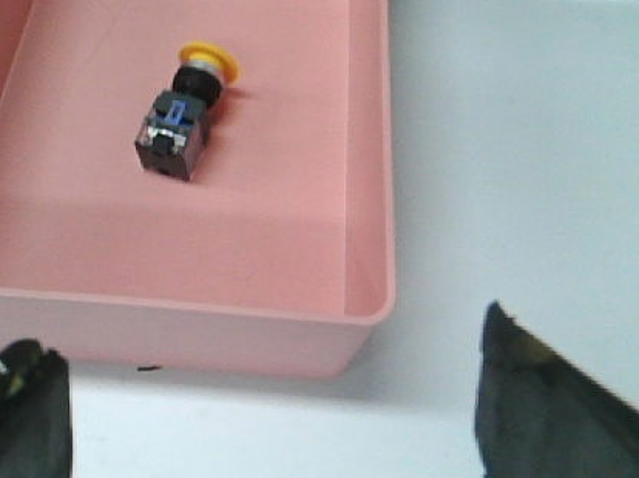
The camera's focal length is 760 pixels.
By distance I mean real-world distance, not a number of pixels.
- I'm wondering how far the point at (312, 165) is from the point at (604, 179).
- 6.8 inches
- How far is the point at (312, 165) from me, looking through this camera?
- 17.6 inches
- How far is the point at (138, 159) located from the point at (625, 147)?
- 11.6 inches
- How far away from the viewer does the point at (604, 179) sit?
- 18.4 inches
- How far apart are the point at (68, 261) and the point at (162, 273) in real space, point to point?
- 2.0 inches
- Camera distance of the point at (162, 273)?
- 16.0 inches
